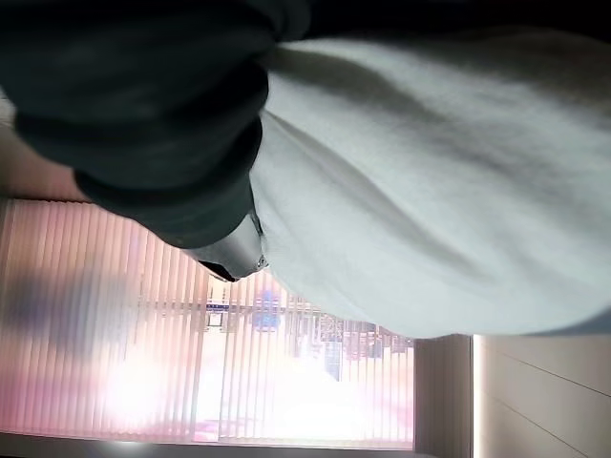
How far apart are pixel (35, 318) and pixel (41, 418) in real space, point to point, in meters? Leave out the unit. 0.52
Where along the depth axis is pixel (306, 441), counting from the camera, in meters? Leave out the unit. 1.62
Guess how far pixel (35, 318) is from the lens. Use meters. Leave out the unit. 1.58
Find the distance between pixel (41, 418) and the camera. Use meters. Leave out the unit. 1.56
Tell me how far into the scene pixel (140, 398) sits, measured from the camera. Use meters. Leave out the unit. 1.60
What depth does the camera see pixel (63, 346) at, in meters? Leave out the unit. 1.58
